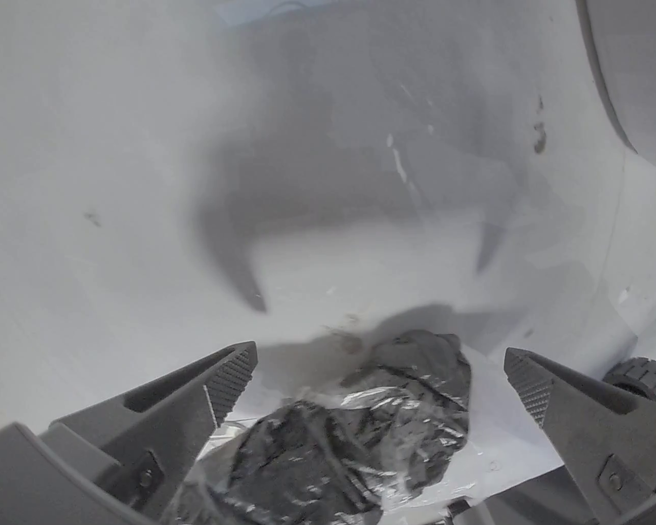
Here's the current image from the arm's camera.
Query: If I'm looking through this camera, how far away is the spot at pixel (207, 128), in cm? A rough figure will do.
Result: 8 cm
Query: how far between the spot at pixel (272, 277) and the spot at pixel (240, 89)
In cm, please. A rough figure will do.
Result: 7 cm
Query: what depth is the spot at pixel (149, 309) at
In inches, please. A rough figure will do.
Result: 5 in
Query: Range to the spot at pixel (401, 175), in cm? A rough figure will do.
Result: 9 cm
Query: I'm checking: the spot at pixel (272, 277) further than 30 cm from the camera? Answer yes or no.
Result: no
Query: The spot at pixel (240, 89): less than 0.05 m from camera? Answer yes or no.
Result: no
